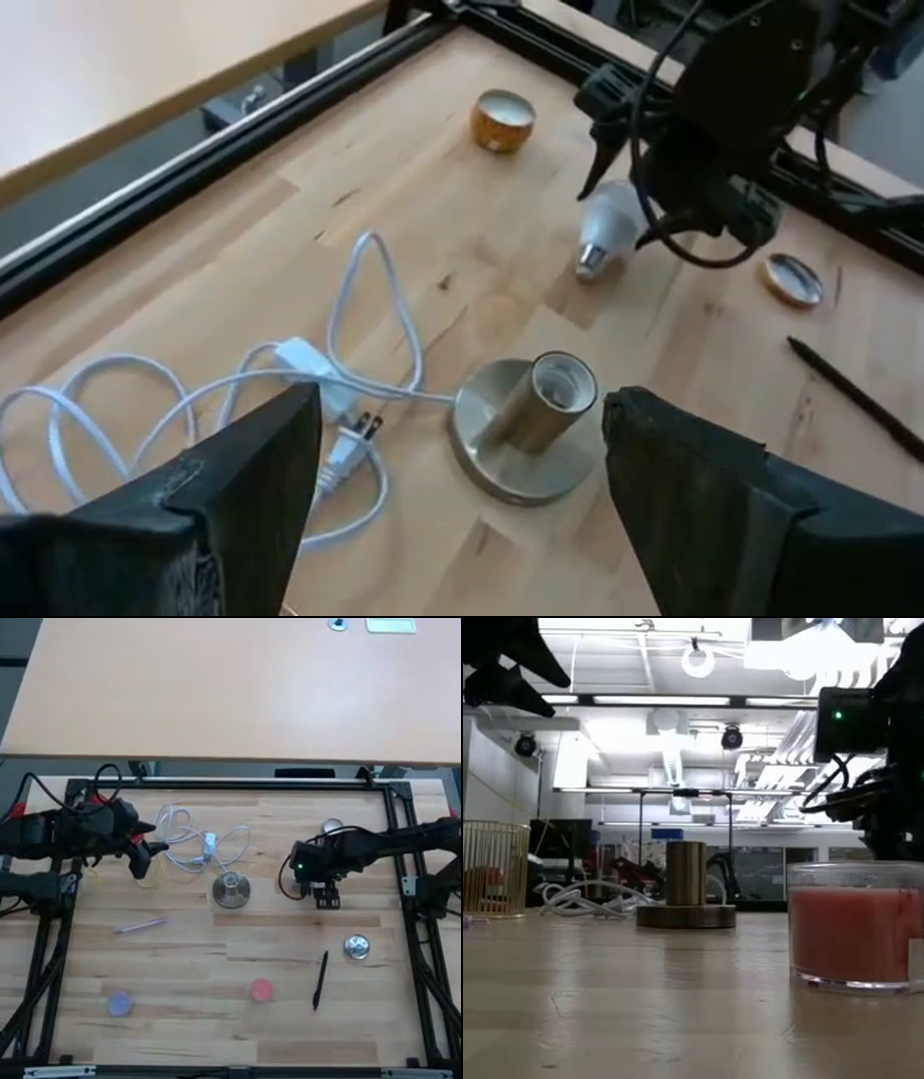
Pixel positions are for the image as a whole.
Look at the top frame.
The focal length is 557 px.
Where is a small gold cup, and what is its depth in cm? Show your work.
Location: (505, 120)
Edges: (473, 114), (531, 130)
Span in pixels = √((531 − 473)² + (130 − 114)²) = 60 px
True span ≈ 5.8 cm
Depth = focal length × true span ÷ span in pixels = 557 × 5.8 ÷ 60 = 53.8 cm
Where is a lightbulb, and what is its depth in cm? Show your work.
Location: (611, 219)
Edges: (608, 268), (617, 179)
Span in pixels = √((617 − 608)² + (268 − 179)²) = 89 px
True span ≈ 8.0 cm
Depth = focal length × true span ÷ span in pixels = 557 × 8.0 ÷ 89 = 50.1 cm
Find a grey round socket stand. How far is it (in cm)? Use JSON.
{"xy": [531, 419], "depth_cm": 32.3}
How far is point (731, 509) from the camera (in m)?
0.067
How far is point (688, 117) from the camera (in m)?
0.337
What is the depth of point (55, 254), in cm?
37.3
